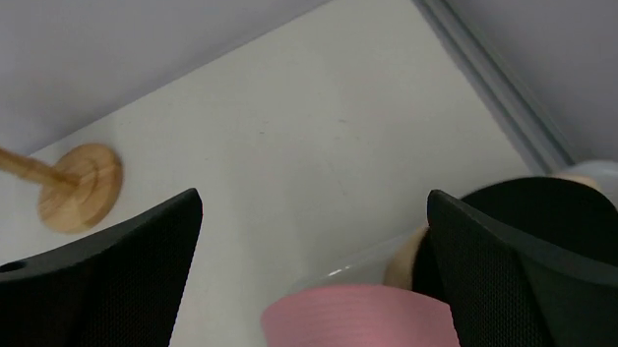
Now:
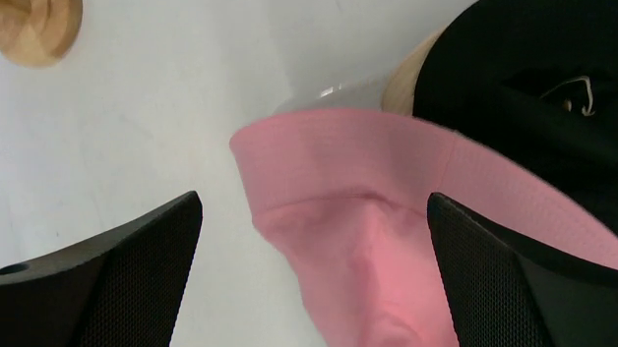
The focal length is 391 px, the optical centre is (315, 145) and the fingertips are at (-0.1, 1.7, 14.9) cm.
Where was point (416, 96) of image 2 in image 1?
[414, 277]
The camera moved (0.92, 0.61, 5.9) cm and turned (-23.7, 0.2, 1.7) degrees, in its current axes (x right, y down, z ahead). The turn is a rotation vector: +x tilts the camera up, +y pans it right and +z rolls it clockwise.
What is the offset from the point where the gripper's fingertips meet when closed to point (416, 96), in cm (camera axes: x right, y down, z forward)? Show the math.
In image 1: (414, 277)
Lens distortion: small, but the parallax is too slight for a reliable depth
Depth by eye ≈ 29.4 cm
Right of the camera = (x - centre x) × depth / focal length = (416 - 315) × 29.4 / 391 = 7.6 cm
Down from the camera = (y - centre y) × depth / focal length = (96 - 145) × 29.4 / 391 = -3.7 cm
Offset = (right, down, depth) - fingertips = (7.6, -3.7, 29.4) - (-0.1, 1.7, 14.9) = (7.7, -5.4, 14.5) cm
Is that point where the fingertips would close? no
